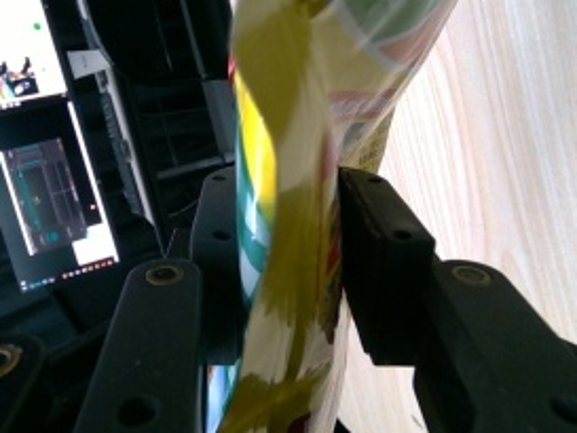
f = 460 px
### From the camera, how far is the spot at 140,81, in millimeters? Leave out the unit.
1224

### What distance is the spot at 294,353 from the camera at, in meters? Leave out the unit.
0.078

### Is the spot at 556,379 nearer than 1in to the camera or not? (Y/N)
N

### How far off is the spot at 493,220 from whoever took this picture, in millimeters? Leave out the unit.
280

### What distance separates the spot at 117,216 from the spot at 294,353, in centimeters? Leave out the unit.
190.3

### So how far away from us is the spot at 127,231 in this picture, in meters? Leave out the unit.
1.873

